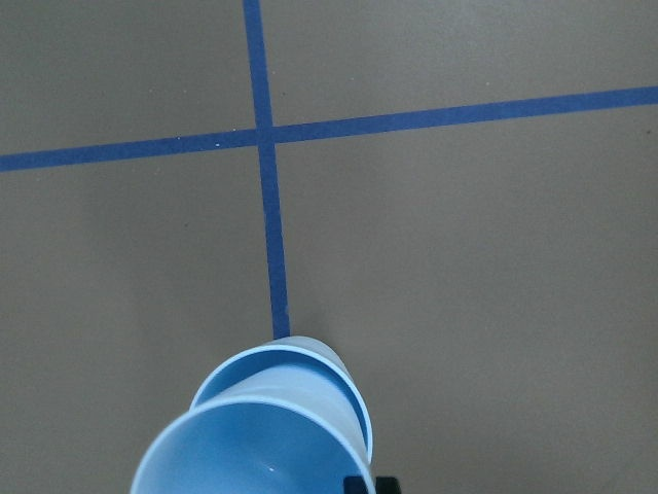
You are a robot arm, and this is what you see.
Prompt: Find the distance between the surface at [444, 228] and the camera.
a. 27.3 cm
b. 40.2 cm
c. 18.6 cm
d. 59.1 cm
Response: a

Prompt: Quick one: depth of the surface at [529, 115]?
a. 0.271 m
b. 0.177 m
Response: a

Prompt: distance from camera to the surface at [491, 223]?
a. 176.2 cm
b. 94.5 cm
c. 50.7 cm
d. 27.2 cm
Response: d

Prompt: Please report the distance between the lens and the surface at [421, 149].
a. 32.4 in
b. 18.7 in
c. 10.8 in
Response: c

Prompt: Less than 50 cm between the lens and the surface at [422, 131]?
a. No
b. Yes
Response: b

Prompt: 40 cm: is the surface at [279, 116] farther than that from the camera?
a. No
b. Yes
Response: a

